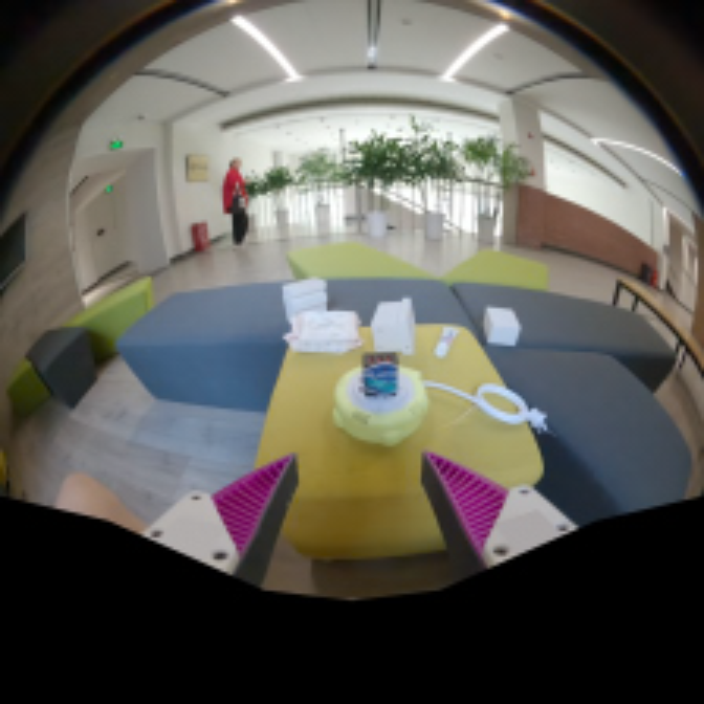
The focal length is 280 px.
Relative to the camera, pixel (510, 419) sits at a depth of 37 cm.
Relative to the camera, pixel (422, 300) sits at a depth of 87 cm.
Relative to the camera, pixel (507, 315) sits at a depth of 64 cm.
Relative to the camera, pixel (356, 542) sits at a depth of 35 cm.
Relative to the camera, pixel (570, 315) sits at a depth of 75 cm.
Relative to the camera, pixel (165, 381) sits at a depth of 91 cm.
